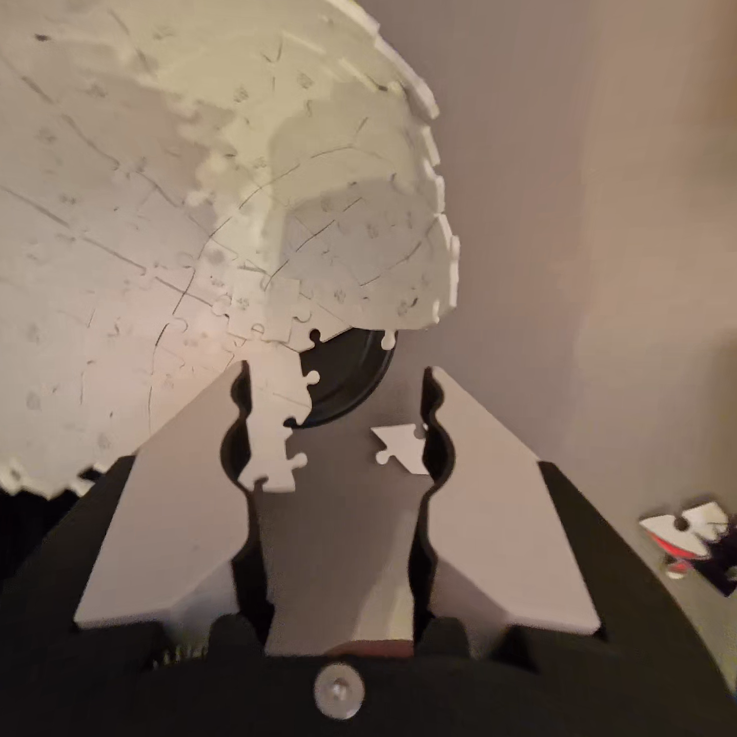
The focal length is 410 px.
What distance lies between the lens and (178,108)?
113 mm

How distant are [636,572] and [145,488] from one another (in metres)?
0.090

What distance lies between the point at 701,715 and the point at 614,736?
0.015 m

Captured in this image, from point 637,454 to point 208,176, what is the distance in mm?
182

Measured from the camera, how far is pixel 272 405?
0.521 ft

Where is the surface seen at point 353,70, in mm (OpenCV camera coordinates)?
(-4, -66, 100)

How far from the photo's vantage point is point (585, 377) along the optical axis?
168 millimetres

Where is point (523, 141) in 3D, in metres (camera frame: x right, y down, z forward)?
(0.057, -0.084, 0.171)

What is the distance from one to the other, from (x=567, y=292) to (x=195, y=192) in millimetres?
138

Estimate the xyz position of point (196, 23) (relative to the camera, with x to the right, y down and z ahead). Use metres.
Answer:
(-0.038, -0.073, 0.093)

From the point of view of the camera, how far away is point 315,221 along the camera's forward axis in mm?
141

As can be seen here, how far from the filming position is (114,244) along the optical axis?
0.119 meters

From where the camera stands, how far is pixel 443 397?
115 mm

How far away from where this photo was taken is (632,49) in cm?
16.7

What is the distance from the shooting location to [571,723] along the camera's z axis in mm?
45

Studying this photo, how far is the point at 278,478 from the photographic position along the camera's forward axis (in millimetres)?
143

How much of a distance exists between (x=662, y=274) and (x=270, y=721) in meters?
0.185

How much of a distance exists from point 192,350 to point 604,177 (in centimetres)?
16.5
